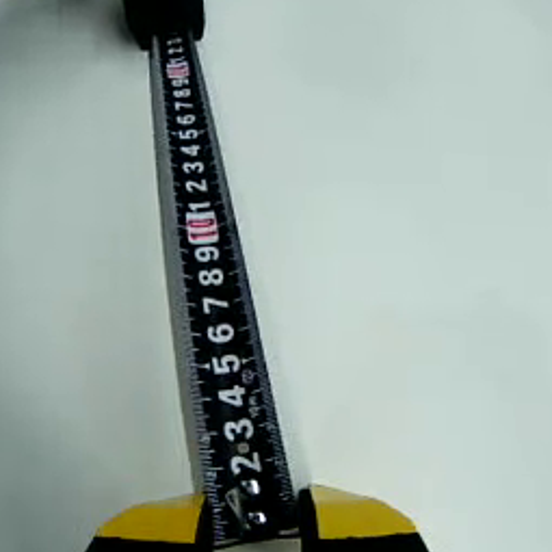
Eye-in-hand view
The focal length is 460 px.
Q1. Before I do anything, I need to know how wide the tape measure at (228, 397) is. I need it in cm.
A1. Around 2.6 cm across.

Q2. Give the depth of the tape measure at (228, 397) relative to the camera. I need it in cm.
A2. Maybe 13.5 cm.

